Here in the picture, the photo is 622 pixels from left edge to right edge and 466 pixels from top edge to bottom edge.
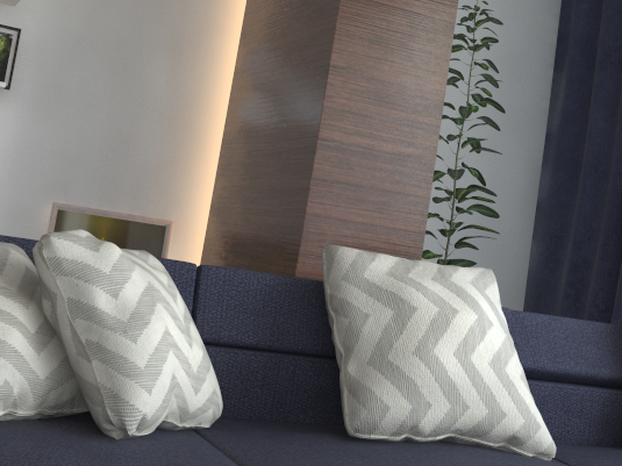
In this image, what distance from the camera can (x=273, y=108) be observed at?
3830 mm

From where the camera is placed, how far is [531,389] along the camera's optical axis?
2566 millimetres

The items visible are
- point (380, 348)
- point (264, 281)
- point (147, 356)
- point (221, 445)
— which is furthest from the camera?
point (264, 281)

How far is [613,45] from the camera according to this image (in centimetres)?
459

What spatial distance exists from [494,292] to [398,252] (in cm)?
109

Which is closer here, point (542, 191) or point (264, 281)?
point (264, 281)

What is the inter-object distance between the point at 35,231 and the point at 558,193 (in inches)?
93.1

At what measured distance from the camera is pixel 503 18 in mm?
4873

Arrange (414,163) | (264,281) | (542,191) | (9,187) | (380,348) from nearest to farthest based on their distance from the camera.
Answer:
(380,348), (264,281), (414,163), (9,187), (542,191)

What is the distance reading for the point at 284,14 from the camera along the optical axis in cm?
389

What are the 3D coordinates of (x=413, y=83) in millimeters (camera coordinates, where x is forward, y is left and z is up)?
(3526, -355, 519)

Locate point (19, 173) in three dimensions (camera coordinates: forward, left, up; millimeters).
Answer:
(4169, 1167, 241)

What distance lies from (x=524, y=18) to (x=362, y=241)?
2002mm

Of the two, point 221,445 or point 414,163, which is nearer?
point 221,445

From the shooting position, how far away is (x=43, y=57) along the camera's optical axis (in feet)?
13.7

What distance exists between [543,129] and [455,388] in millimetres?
3051

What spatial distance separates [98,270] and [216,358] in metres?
0.47

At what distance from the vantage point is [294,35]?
3749 millimetres

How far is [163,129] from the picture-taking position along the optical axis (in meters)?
4.38

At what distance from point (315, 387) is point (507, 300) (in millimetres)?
2771

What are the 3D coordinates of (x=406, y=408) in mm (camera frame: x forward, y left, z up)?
(2119, -192, -348)

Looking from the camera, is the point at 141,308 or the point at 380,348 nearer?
the point at 141,308

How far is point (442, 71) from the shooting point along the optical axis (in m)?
3.57
